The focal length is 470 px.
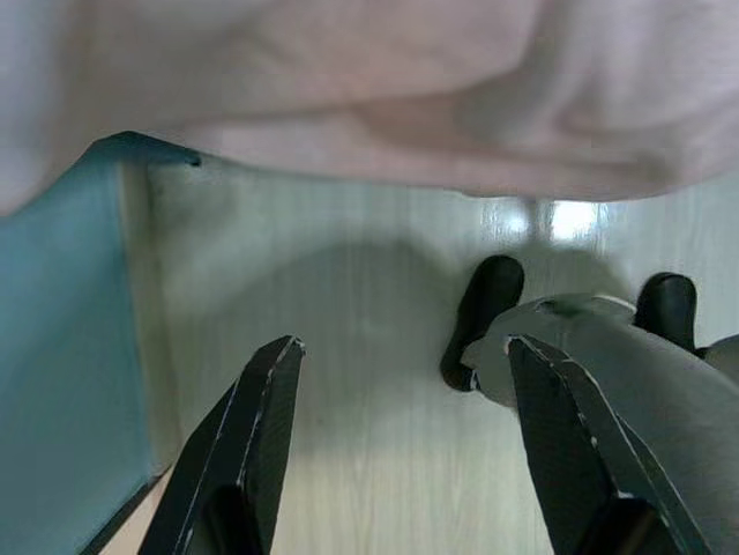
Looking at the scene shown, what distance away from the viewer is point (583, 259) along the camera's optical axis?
0.62 meters

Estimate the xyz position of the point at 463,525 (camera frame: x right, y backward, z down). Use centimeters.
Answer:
(13.3, -68.6, 36.5)

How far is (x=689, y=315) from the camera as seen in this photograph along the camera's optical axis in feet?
1.71

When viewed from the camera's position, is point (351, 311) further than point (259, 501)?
Yes

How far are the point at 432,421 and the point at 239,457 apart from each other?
0.63 metres

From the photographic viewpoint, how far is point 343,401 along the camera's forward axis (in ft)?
2.18

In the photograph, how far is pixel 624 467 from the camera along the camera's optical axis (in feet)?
0.23

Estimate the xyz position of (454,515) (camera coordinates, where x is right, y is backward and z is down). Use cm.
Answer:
(11.9, -68.5, 34.9)

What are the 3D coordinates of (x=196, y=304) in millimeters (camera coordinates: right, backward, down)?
(-240, -640, 39)

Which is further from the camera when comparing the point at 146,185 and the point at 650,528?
the point at 146,185

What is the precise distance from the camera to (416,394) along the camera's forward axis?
661 mm

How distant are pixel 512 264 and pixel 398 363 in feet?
0.67

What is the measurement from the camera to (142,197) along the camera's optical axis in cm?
59.0

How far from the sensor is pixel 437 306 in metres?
0.64

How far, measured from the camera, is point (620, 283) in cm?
62.2

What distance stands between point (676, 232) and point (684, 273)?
5.5 centimetres

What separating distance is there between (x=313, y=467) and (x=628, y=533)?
26.34 inches

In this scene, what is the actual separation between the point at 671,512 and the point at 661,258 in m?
0.65

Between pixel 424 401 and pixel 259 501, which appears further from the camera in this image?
pixel 424 401

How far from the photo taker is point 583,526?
0.07 meters

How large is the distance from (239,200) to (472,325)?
1.142 ft
